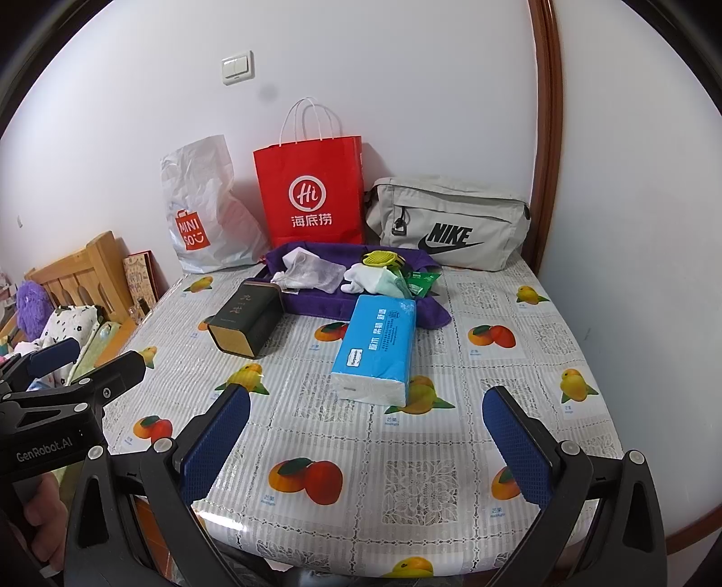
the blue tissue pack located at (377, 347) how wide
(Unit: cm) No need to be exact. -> 9 centimetres
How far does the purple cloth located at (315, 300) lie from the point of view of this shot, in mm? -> 465 millimetres
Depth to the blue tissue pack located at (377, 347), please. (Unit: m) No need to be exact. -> 0.34 metres
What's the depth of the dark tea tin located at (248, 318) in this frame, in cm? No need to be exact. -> 39 centimetres
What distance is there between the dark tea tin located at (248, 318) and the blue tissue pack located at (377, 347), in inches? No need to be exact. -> 8 inches
